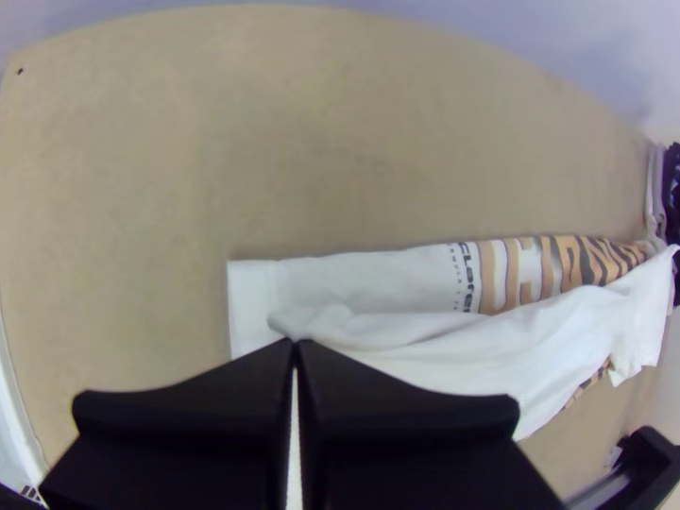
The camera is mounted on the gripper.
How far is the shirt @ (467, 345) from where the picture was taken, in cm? 22 centimeters
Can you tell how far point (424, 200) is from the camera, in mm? 243 millimeters
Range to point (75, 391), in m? 0.17 meters
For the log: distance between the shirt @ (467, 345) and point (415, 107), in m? 0.19 meters
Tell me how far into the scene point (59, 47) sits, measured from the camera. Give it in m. 0.15 meters
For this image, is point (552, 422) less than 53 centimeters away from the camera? Yes
